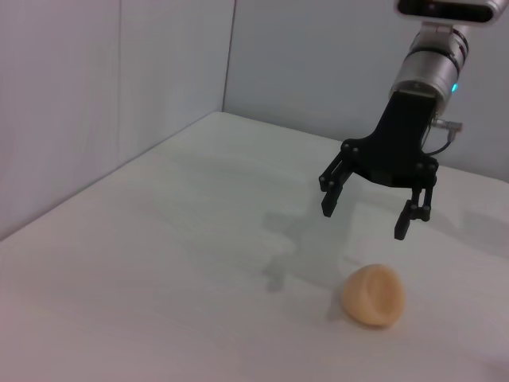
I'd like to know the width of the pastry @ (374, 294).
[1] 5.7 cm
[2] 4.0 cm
[1]
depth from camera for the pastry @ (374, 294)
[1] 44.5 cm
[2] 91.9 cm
[1]
